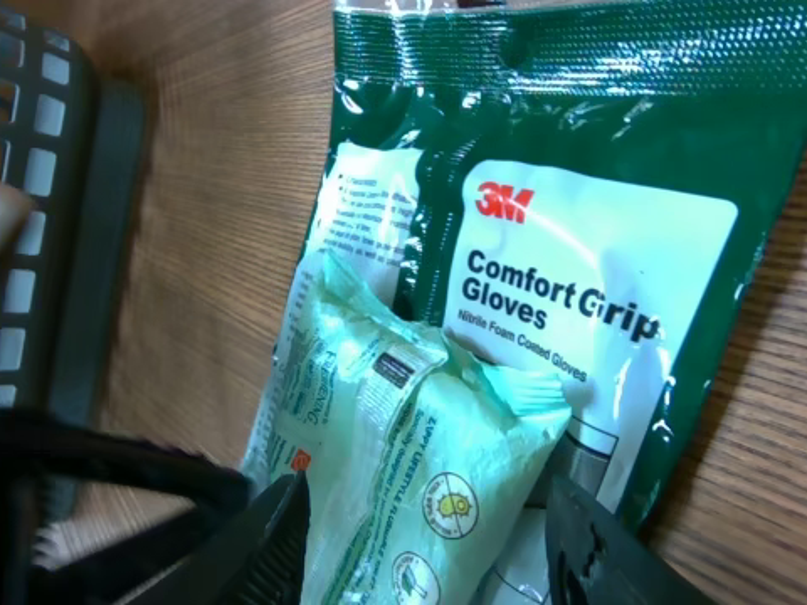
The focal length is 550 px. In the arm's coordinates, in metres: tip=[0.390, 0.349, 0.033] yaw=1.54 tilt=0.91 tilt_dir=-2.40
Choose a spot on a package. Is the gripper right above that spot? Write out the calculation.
Package: at (419, 429)
Where the gripper would land: (472, 492)
Gap right in the image ≈ -0.012 m
Gap up in the image ≈ 0.011 m
Image right, in the arm's axes = (cos(yaw), sin(yaw)) = (cos(1.54), sin(1.54)) = (0.031, 1.000)
Image up, in the arm's axes = (-sin(yaw), cos(yaw)) = (-1.000, 0.031)
Move = gap right * image right + gap up * image up = -0.012 * (0.031, 1.000) + 0.011 * (-1.000, 0.031) = (-0.011, -0.012) m
Goal = tip + move = (0.390, 0.349) + (-0.011, -0.012) = (0.379, 0.337) m
Length of the move = sqrt((-0.011)^2 + (-0.012)^2) = 0.016 m
Lined up (within 0.02 m)? 0.016 < 0.02, so yes
